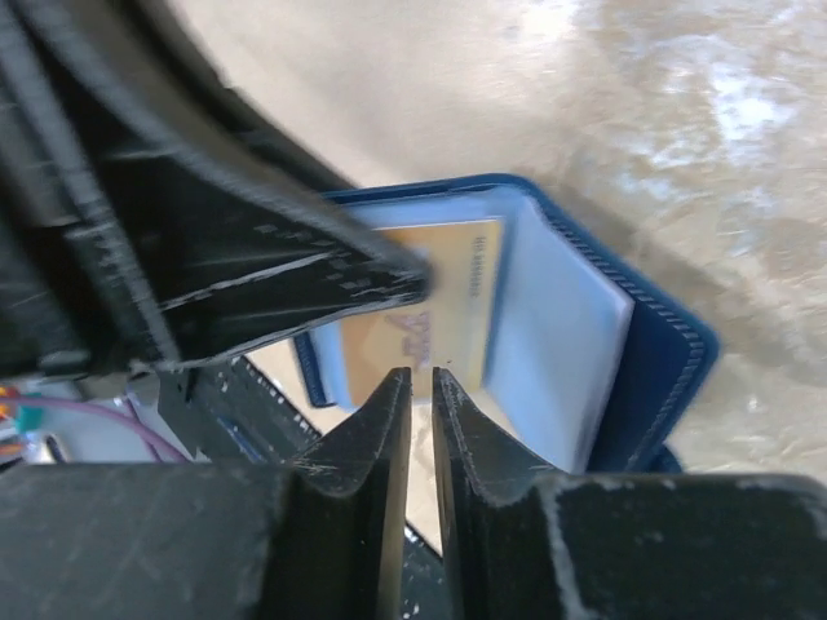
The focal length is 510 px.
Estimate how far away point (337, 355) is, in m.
0.185
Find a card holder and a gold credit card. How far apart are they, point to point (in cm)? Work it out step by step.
Card holder: at (669, 349), depth ≈ 11.4 cm
Gold credit card: at (443, 330), depth ≈ 18.1 cm
Difference across the image ≈ 4.8 cm
Depth difference = 18.1 − 11.4 = 6.7 cm
Distance = √(difference across the image² + depth difference²) = √(4.8² + 6.7²) = 8.2 cm
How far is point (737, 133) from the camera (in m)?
0.152
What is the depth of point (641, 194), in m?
0.172
